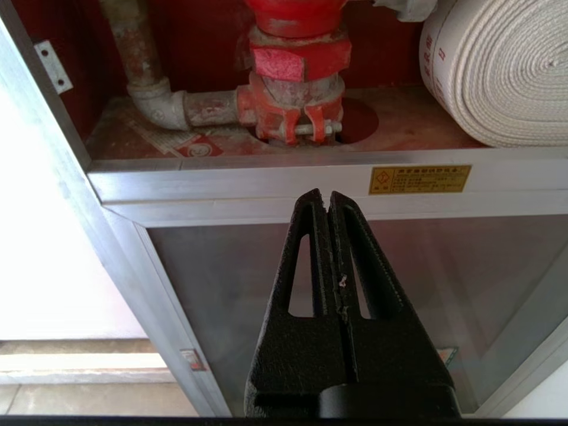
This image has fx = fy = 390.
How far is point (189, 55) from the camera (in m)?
0.433
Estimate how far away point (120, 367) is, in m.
1.116
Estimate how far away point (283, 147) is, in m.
0.388
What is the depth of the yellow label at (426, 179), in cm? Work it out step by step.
Actual size: about 9.2 cm
Endpoints: (369, 180), (467, 179)
Size in the image = sqrt((467 - 369)^2 + (180 - 179)^2) = 98 px
Depth = focal length * actual size / size in the image = 390 * 9.2 / 98 = 36.6 cm
